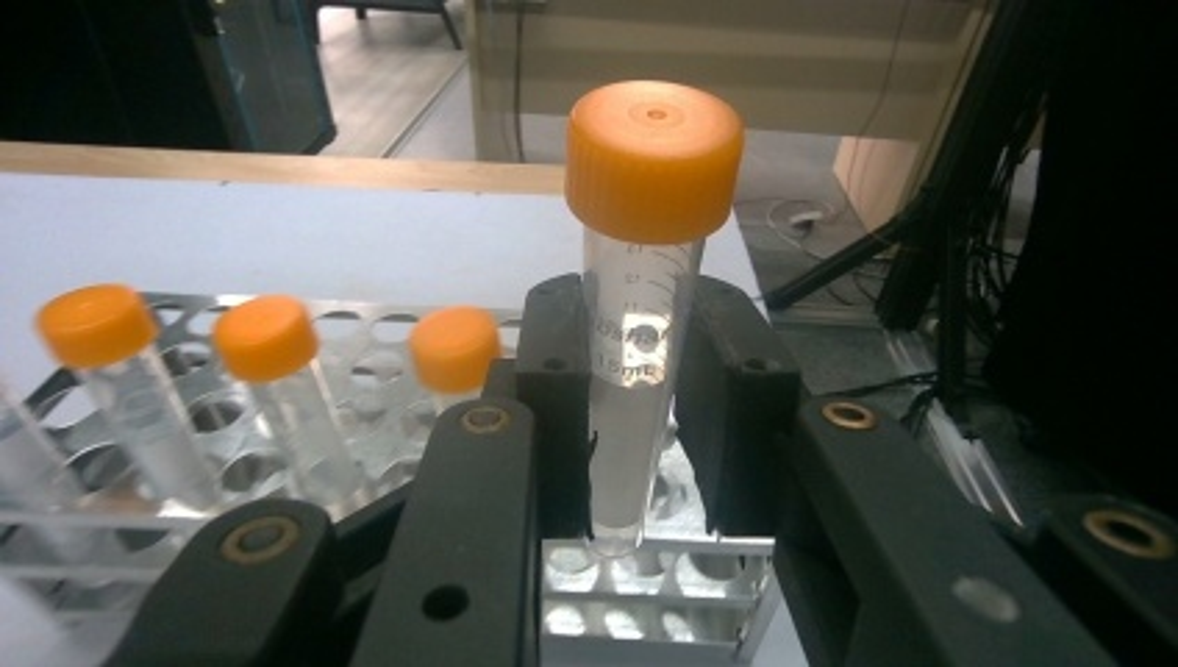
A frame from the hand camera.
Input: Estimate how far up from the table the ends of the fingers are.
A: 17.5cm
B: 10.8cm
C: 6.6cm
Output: B
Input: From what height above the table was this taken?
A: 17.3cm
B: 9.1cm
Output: A
